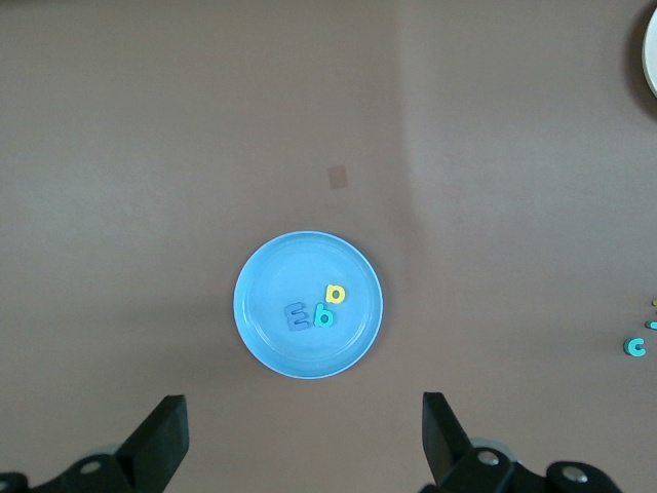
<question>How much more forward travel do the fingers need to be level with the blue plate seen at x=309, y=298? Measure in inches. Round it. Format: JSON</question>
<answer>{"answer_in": 15}</answer>
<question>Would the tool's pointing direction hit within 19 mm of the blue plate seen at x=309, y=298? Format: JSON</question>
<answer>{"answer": false}</answer>
